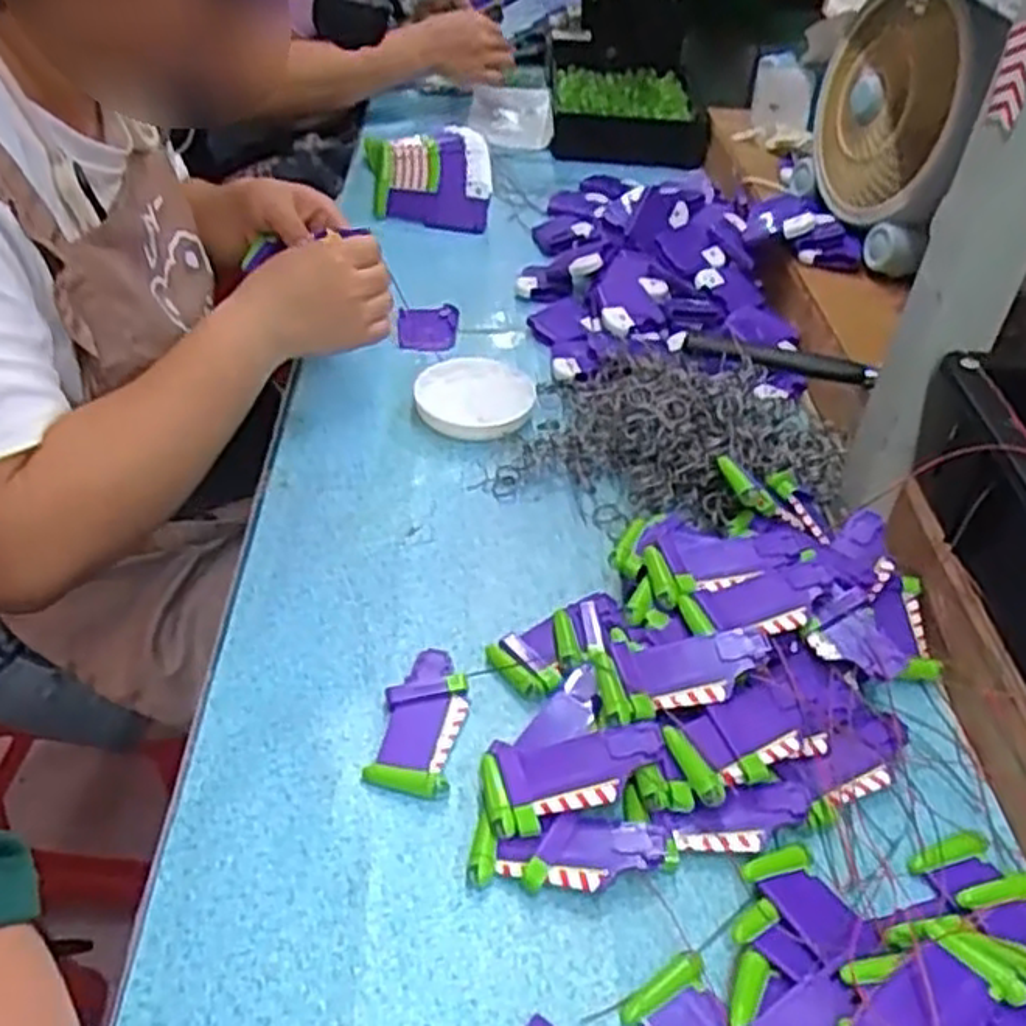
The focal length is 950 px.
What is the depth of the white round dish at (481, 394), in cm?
73.7
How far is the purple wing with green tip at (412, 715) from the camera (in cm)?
50.6
